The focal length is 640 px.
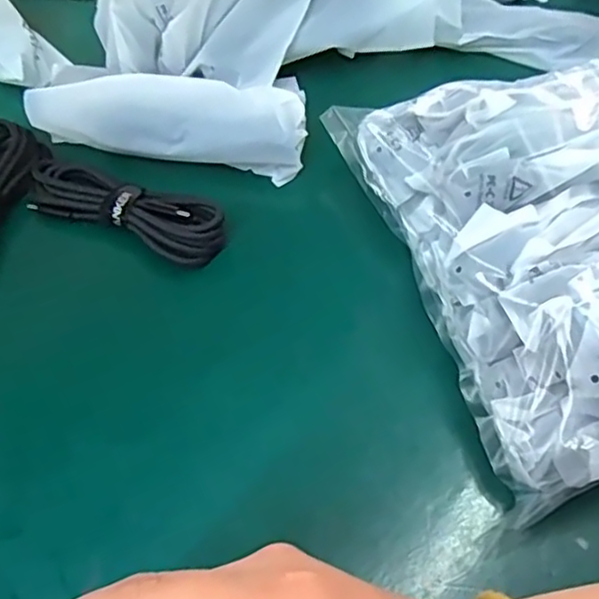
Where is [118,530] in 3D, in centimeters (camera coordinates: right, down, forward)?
(-7.6, 9.6, 26.7)

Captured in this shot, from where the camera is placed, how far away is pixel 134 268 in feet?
1.106

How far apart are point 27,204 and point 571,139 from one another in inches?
10.95

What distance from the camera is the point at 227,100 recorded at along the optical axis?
0.350 m

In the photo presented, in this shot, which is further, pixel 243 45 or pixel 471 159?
pixel 243 45

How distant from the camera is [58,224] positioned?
0.347 m

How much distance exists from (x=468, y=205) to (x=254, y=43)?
17.5 cm

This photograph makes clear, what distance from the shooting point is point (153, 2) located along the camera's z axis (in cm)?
40.4

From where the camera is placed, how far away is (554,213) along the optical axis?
0.271 meters

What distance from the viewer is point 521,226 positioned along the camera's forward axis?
0.269 m

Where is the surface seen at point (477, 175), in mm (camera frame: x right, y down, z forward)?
(79, -55, 282)

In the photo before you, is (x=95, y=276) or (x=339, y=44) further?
(x=339, y=44)

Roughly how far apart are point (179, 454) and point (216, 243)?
4.29 inches

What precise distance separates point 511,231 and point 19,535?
0.793 feet

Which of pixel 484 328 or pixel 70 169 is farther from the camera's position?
pixel 70 169

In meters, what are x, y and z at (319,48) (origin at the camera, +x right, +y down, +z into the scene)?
(0.013, -0.160, 0.408)

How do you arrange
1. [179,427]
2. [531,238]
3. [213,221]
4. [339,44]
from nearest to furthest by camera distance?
[531,238] → [179,427] → [213,221] → [339,44]

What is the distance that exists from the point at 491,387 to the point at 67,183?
24.5 centimetres

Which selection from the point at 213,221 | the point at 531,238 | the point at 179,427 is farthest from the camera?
the point at 213,221

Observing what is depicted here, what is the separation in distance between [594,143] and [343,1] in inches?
8.04

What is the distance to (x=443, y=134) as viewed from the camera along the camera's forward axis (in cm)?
31.6

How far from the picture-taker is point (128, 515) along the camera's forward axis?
0.891ft

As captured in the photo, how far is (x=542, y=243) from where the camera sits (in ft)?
0.847
